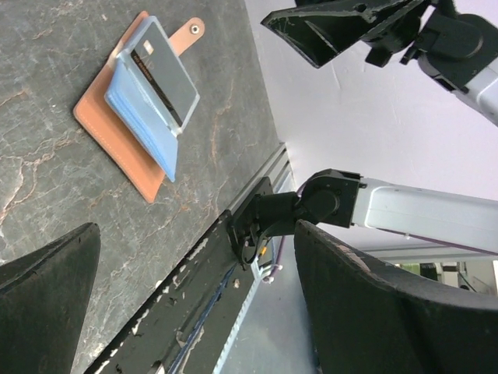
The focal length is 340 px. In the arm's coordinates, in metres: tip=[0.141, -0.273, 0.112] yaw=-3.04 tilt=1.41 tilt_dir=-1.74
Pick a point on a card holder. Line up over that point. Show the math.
Card holder: at (96, 117)
Spot straight below the gripper: (44, 252)
Gap right in the image ≈ 0.017 m
Gap up in the image ≈ 0.099 m
Image right, in the arm's axes = (cos(yaw), sin(yaw)) = (cos(-3.04), sin(-3.04)) = (-0.995, -0.101)
Image up, in the arm's axes = (-sin(yaw), cos(yaw)) = (0.101, -0.995)
Move = gap right × image right + gap up × image up = 0.017 × (-0.995, -0.101) + 0.099 × (0.101, -0.995) = (-0.007, -0.100) m
New position = tip + move = (0.141, -0.273) + (-0.007, -0.100) = (0.134, -0.373) m
Length of the move = √((-0.007)² + (-0.100)²) = 0.100 m
Lined up before the move (within 0.02 m)? 0.100 ≥ 0.02, so no
